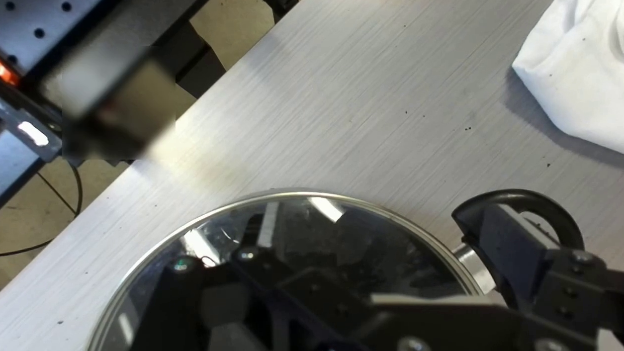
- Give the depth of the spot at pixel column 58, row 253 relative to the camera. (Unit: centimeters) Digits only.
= 31
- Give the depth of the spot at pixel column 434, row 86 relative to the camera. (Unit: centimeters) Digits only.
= 33
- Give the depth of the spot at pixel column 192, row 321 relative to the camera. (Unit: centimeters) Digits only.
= 9
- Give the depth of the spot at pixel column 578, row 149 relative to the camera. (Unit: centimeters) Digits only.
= 34
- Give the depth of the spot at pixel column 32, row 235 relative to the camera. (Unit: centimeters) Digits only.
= 119
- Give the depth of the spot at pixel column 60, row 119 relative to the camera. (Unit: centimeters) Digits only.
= 26
